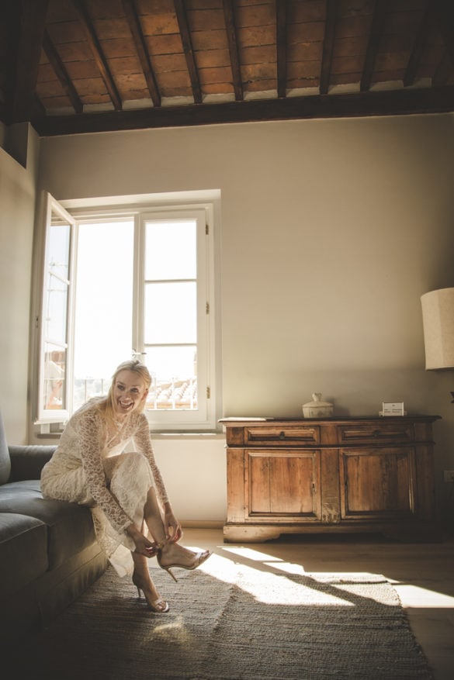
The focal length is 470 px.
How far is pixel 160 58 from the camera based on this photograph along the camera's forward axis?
11.2 ft

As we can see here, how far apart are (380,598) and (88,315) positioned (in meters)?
3.29

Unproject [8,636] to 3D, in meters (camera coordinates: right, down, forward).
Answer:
(-0.72, 0.99, 1.55)

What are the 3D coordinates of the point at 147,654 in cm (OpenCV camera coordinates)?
(-27, 106, 157)

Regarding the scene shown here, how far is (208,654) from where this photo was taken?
1.56 m

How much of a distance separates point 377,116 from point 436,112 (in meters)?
0.44

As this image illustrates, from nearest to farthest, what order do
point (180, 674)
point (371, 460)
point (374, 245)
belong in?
1. point (180, 674)
2. point (371, 460)
3. point (374, 245)

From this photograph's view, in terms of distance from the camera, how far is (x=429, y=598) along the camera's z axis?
79.6 inches

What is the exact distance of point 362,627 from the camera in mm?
1748

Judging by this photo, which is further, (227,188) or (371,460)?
(227,188)

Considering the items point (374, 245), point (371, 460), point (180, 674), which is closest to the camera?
point (180, 674)

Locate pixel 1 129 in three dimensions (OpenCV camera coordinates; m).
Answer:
(-1.69, -1.59, 3.50)

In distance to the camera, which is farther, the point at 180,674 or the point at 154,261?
the point at 154,261

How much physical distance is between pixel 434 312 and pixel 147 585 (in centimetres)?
243

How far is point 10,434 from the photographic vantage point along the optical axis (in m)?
3.32

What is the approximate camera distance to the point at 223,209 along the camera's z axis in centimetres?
366

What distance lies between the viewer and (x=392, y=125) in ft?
11.8

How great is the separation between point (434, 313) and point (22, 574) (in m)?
2.78

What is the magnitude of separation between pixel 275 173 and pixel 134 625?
3131mm

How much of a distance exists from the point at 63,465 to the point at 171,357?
5.41 feet

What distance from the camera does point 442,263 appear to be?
347 cm

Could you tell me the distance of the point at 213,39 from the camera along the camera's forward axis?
3291 millimetres

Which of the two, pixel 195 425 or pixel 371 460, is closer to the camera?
pixel 371 460
